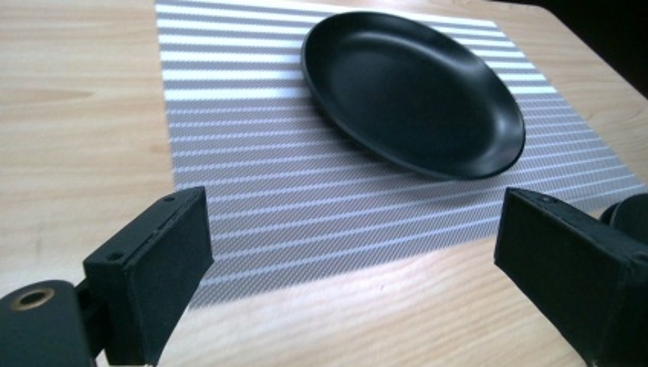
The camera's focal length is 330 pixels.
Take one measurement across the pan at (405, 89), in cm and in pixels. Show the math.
Physical size ~ 20.6 cm
Edges: (304, 41), (521, 150)
Apparent size = sqrt((521 - 304)**2 + (150 - 41)**2) = 243 px
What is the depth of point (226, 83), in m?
0.266
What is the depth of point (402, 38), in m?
0.348
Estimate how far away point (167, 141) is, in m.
0.222
